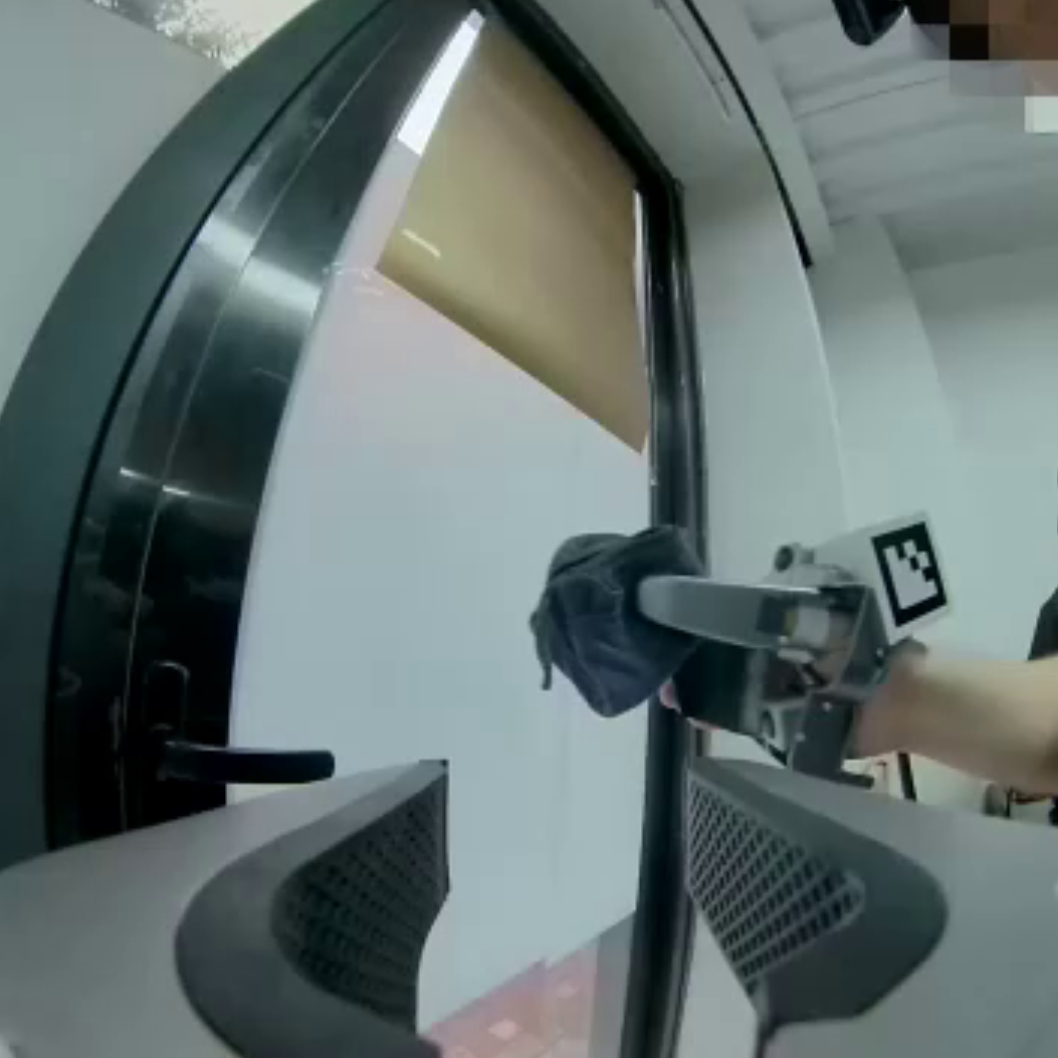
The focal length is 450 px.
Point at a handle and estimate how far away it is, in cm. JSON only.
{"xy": [245, 761], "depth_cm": 23.2}
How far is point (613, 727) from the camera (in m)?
0.663
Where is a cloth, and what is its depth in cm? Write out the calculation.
Location: (613, 622)
Endpoints: (614, 535), (614, 715)
Apparent span = 715 - 535 = 180 px
True span ~ 9.9 cm
Depth = focal length * true span / apparent span = 450 * 9.9 / 180 = 24.8 cm
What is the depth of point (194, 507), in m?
0.260
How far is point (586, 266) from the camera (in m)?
0.704
